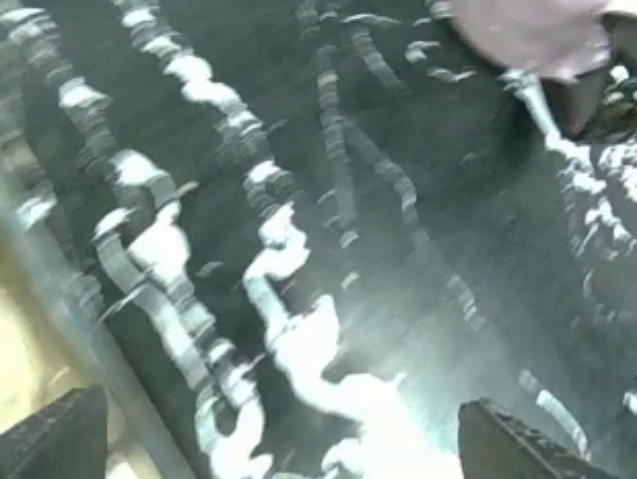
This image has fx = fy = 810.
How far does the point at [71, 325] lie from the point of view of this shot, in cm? 26.9 cm
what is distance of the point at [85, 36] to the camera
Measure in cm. 29.1 cm
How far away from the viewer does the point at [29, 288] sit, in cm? 27.2 cm
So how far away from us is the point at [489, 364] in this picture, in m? 0.284 m
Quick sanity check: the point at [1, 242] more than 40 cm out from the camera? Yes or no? no
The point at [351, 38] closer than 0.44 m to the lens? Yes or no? yes
